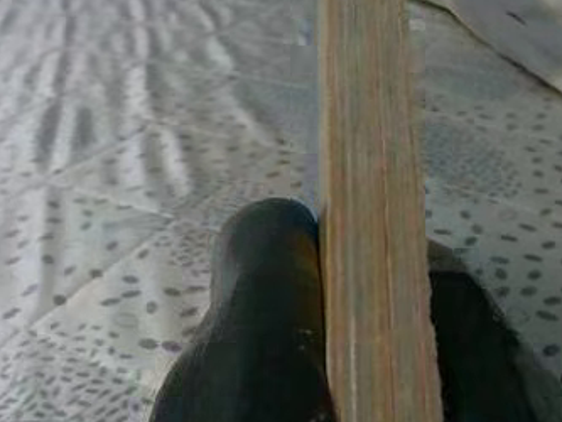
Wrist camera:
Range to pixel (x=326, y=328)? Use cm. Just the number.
6.8
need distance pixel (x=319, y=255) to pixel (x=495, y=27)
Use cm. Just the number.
51.7
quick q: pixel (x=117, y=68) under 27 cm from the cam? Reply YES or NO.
NO
